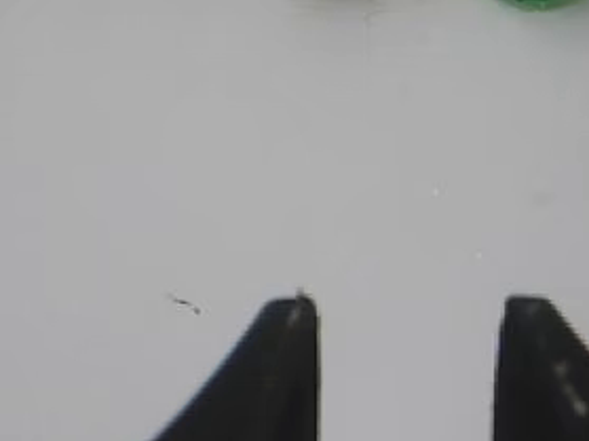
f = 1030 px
The distance between the lens and the spot at (218, 399) is 9.6 cm.
The distance between the lens and the spot at (321, 298) is 41.8 cm.
The segment joining the spot at (524, 89) and the spot at (321, 298) has a length of 14.6 cm.
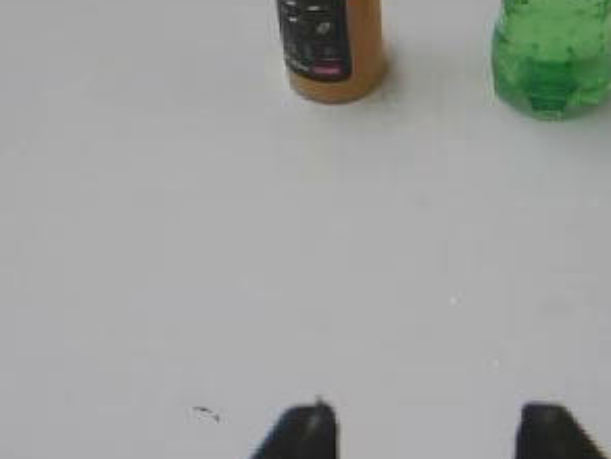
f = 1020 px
The distance between the lens and the spot at (13, 309) is 46.2 cm.
The distance between the lens and the spot at (278, 90) is 55.0 cm.
The segment joining the spot at (144, 94) and the spot at (278, 90) has a length of 7.1 cm.
